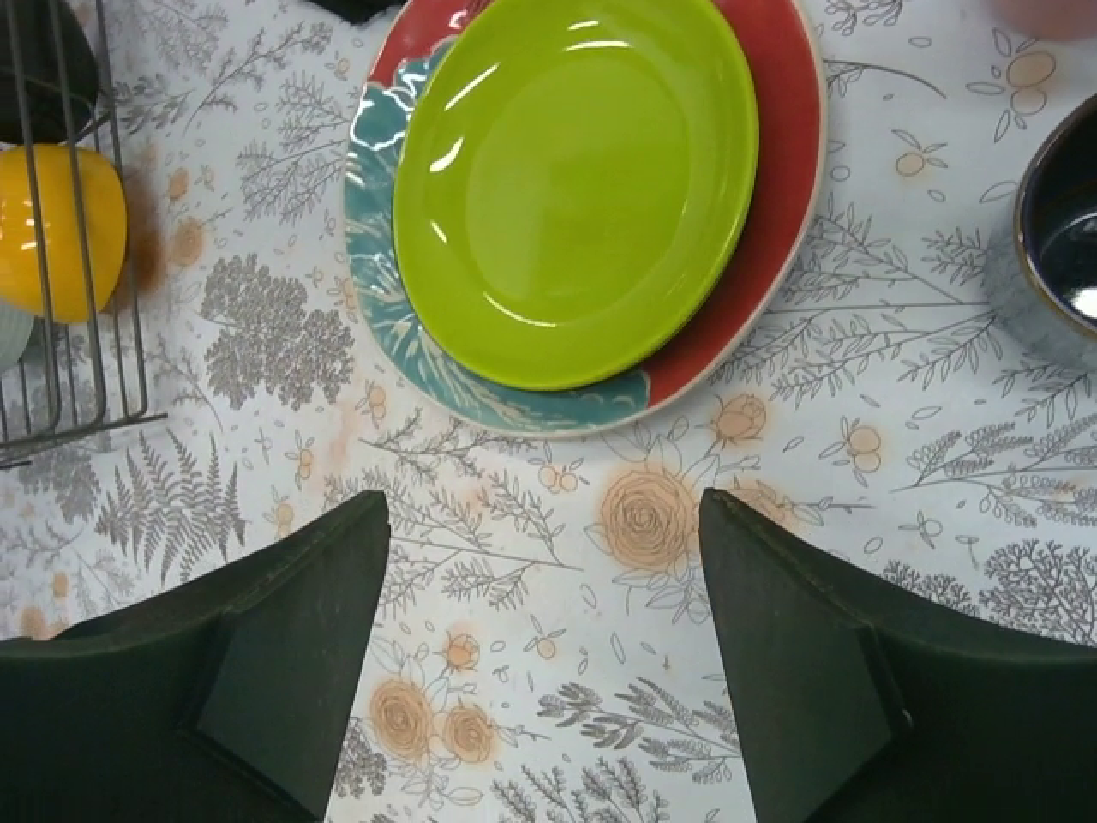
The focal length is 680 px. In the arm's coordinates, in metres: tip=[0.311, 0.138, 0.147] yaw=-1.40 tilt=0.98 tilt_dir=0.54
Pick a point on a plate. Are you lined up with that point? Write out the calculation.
Plate: pixel (580, 155)
Going straight down, the gripper lands at: (704, 473)
Error right in the picture ≈ -0.037 m
Error up in the picture ≈ 0.120 m
Picture right, in the arm's axes = (cos(yaw), sin(yaw)) = (cos(-1.40), sin(-1.40)) = (0.170, -0.985)
Picture up, in the arm's axes = (-sin(yaw), cos(yaw)) = (0.985, 0.170)
Move = error right × picture right + error up × picture up = -0.037 × (0.170, -0.985) + 0.120 × (0.985, 0.170) = (0.112, 0.057) m
Goal = tip + move = (0.311, 0.138) + (0.112, 0.057) = (0.423, 0.195) m
Length of the move = √(0.112² + 0.057²) = 0.126 m
Lined up (within 0.02 m)? 0.126 ≥ 0.02, so no
